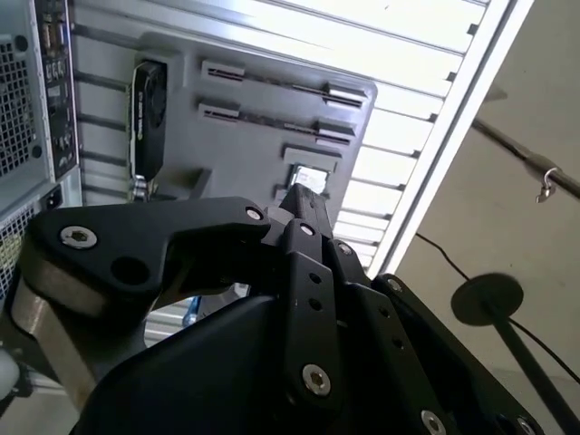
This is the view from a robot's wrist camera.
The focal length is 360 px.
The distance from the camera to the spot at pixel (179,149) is 0.36 m.
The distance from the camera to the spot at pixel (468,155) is 1.24 m.
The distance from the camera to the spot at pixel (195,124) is 0.34 m.
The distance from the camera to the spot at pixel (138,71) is 0.26 m.
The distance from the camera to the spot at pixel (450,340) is 0.10 m.
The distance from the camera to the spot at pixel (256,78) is 0.32 m.
